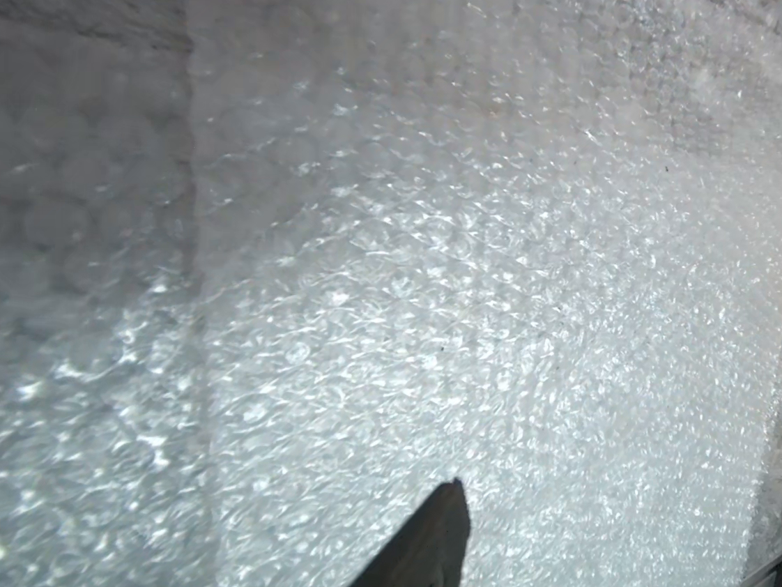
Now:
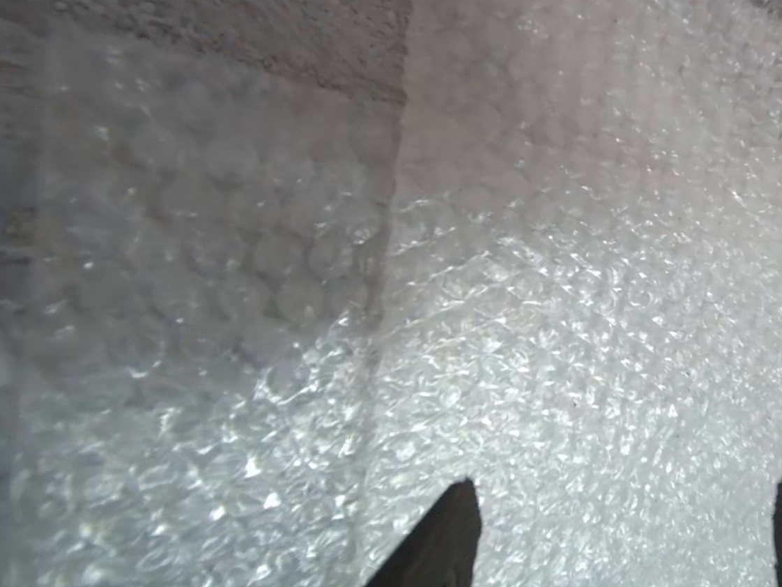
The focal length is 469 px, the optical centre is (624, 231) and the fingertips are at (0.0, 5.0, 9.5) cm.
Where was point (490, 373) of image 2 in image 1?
[341, 326]
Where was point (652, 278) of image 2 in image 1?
[510, 220]
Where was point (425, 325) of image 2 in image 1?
[255, 284]
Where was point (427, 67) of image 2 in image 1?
[215, 11]
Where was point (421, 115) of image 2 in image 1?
[215, 63]
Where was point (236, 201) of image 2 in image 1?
out of view
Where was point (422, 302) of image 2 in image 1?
[248, 261]
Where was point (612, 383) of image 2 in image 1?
[480, 325]
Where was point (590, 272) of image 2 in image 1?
[440, 218]
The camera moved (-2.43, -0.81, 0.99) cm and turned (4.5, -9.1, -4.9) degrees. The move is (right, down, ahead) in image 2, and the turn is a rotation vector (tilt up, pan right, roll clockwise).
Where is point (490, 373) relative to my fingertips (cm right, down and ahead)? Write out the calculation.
In image 1: (341, 326)
Lens distortion: small
Corrected for the turn = (341, 326) rotated by (-4.5, 9.1, 4.9) degrees = (423, 336)
Disparity in x = 423 - 490 = -67 px
Pixels from centre = 423 - 624 = -201 px
Depth = (focal length × move right - pixels from centre × move ahead) / disparity = (469 × (-2.43) - (-201) × 0.99) / (-67) = (-1139.67 - (-198.99)) / (-67) = -940.68 / (-67) = 14.0 cm
Right of the camera ≈ -4.0 cm
Down from the camera ≈ 3.9 cm
Offset = (right, down, depth) - fingertips = (-4.0, 3.9, 14.0) - (0.0, 5.0, 9.5) = (-4.0, -1.1, 4.5) cm
Would closing now pinch that exact spot? no
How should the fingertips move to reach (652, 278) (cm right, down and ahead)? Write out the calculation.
In image 1: (510, 220)
Lens distortion: small
Corrected for the turn = (510, 220) rotated by (-4.5, 9.1, 4.9) degrees = (586, 250)
Disparity in x = 586 - 652 = -66 px
Pixels from centre = 586 - 624 = -38 px
Depth = (focal length × move right - pixels from centre × move ahead) / disparity = (469 × (-2.43) - (-38) × 0.99) / (-66) = (-1139.67 - (-37.62)) / (-66) = -1102.05 / (-66) = 16.7 cm
Right of the camera = (x - centre x) × depth / focal length = (652 - 624) × 16.7 / 469 = 1.0 cm
Down from the camera = (y - centre y) × depth / focal length = (278 - 231) × 16.7 / 469 = 1.7 cm
Offset = (right, down, depth) - fingertips = (1.0, 1.7, 16.7) - (0.0, 5.0, 9.5) = (1.0, -3.3, 7.2) cm
Would closing now pinch that exact spot? no
